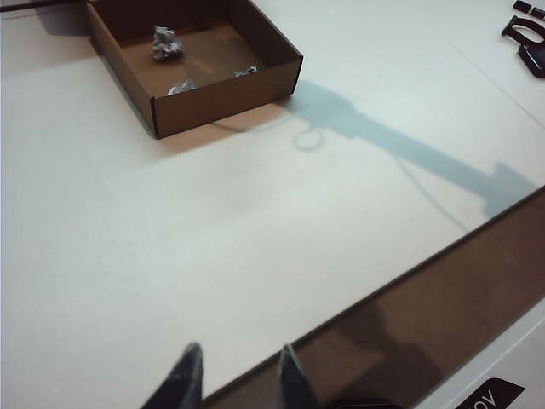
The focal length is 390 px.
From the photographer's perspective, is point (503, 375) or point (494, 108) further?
point (494, 108)

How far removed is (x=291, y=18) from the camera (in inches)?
25.53

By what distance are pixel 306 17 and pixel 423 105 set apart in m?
0.25

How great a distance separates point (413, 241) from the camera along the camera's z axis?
0.46m

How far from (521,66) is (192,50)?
58.5 centimetres

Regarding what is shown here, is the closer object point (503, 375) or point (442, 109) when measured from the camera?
point (503, 375)

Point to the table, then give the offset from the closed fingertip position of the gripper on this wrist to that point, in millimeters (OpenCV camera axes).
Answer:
[214,221], offset (-62, -20, 325)

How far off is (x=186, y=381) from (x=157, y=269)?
316 millimetres

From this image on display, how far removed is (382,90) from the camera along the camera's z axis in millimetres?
594

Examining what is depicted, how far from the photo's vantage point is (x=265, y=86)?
0.50m

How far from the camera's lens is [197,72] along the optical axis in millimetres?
536

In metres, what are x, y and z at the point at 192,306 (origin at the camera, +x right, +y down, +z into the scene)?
(-0.083, 0.096, 0.368)

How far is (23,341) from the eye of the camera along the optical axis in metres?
0.33

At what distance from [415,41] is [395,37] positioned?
0.04m

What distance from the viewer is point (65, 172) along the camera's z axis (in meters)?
0.42

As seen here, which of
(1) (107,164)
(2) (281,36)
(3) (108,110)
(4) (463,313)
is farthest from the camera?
(4) (463,313)

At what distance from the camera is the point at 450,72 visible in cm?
65.2

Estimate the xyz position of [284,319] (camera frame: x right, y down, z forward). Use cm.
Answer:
(0.5, 11.1, 37.8)
